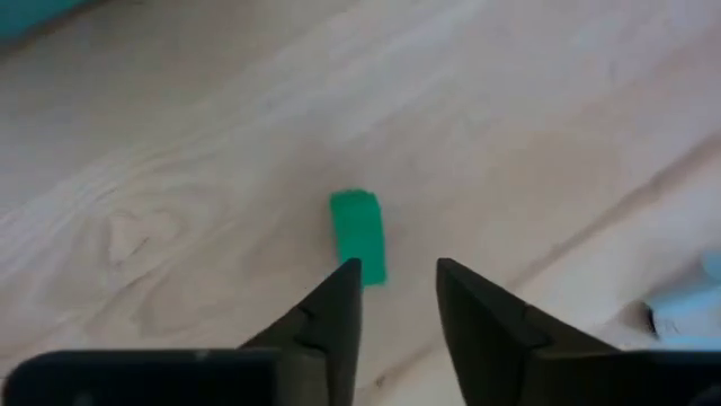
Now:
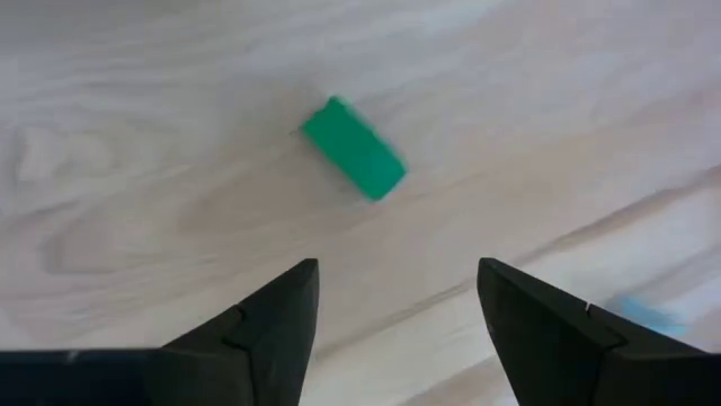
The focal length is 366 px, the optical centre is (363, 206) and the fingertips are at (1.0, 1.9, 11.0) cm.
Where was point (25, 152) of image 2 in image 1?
[112, 238]
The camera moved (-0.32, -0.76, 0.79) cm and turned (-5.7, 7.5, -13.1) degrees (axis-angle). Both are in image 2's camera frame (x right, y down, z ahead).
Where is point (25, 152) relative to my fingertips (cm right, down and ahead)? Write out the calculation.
Match in image 1: (112, 238)
Lens distortion: small
With the camera's turn undone = (112, 238) rotated by (5.7, -7.5, 13.1) degrees = (37, 133)
Parallax in y = 133 - 152 = -19 px
Pixels from centre = 133 - 206 = -73 px
Depth = (focal length * move down - pixels from centre * move ahead) / parallax = (366 * (-0.76) - (-73) * 0.79) / (-19) = (-278.16 - (-57.67)) / (-19) = -220.49 / (-19) = 11.6 cm
Right of the camera ~ -10.9 cm
Down from the camera ~ -1.7 cm
Offset = (right, down, depth) - fingertips = (-10.9, -1.7, 11.6) - (1.0, 1.9, 11.0) = (-11.9, -3.6, 0.6) cm
If I closed now, would that point be between the fingertips? no
